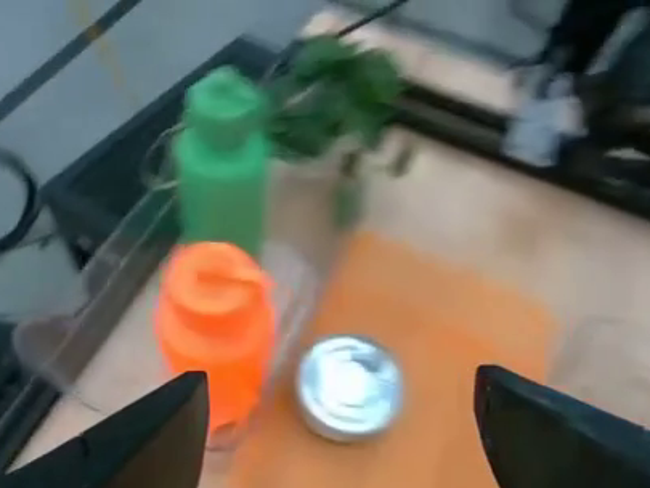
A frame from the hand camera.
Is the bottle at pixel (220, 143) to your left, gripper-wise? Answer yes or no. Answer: Yes
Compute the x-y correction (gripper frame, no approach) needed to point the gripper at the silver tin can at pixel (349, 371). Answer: Right by 3.5 centimetres and down by 14.7 centimetres
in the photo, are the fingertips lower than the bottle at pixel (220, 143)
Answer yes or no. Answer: Yes
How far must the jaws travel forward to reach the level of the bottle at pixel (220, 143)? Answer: 29.3 centimetres
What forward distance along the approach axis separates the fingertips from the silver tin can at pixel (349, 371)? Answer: 27.9 centimetres
